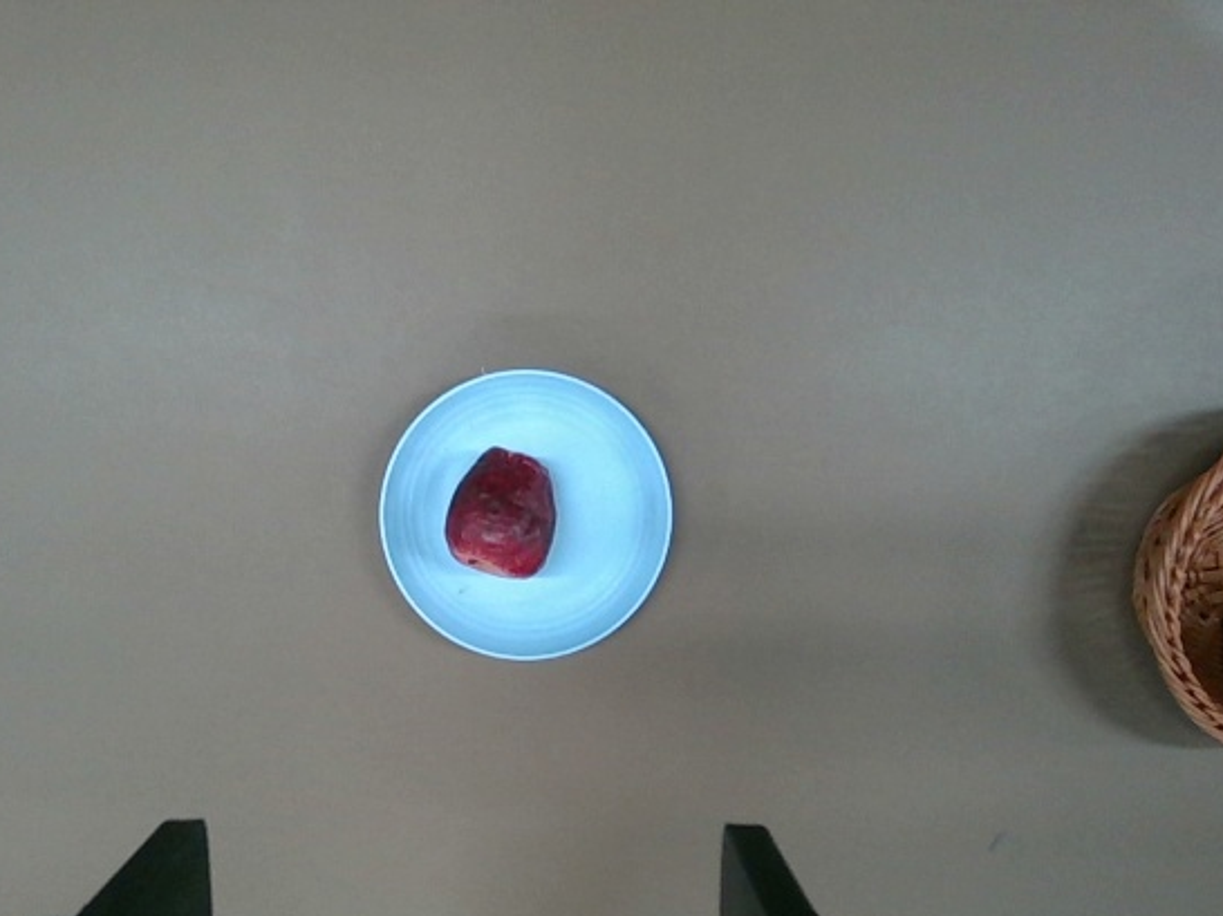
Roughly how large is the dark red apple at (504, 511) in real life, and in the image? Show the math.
True span ≈ 7.6 cm
Edge pixels: (485, 569), (523, 456)
Span in the image = √((523 - 485)² + (569 - 456)²) = 119 px
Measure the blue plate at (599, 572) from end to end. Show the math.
True span ≈ 19.8 cm
Edge pixels: (526, 370), (526, 659)
Span in the image = 659 - 370 = 289 px
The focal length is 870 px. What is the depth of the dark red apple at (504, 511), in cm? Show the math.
Distance from the camera = focal length · true span / span in the image = 870 · 7.6 / 119 = 55.6 cm
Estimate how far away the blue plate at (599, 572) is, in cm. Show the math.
Distance from the camera = focal length · true span / span in the image = 870 · 19.8 / 289 = 59.6 cm
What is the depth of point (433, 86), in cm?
57.6
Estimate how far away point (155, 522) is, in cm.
61.3
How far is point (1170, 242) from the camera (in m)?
0.593
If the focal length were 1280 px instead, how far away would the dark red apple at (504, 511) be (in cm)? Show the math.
Distance from the camera = focal length · true span / span in the image = 1280 · 7.6 / 119 = 81.7 cm
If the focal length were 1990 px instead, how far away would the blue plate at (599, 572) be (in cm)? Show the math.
Distance from the camera = focal length · true span / span in the image = 1990 · 19.8 / 289 = 136.3 cm
